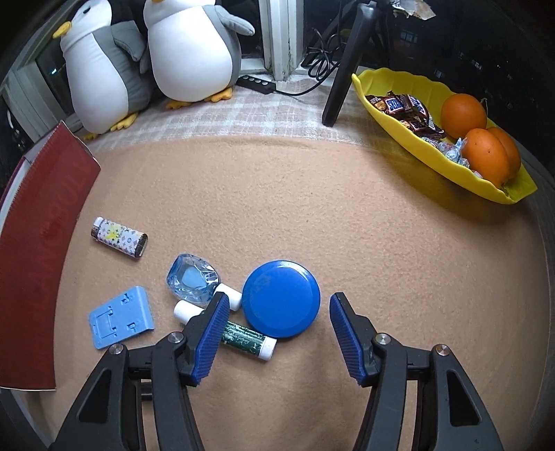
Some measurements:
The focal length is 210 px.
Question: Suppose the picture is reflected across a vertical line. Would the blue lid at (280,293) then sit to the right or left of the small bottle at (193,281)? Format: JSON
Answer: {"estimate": "left"}

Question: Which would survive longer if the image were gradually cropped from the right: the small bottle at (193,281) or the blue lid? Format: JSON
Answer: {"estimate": "the small bottle"}

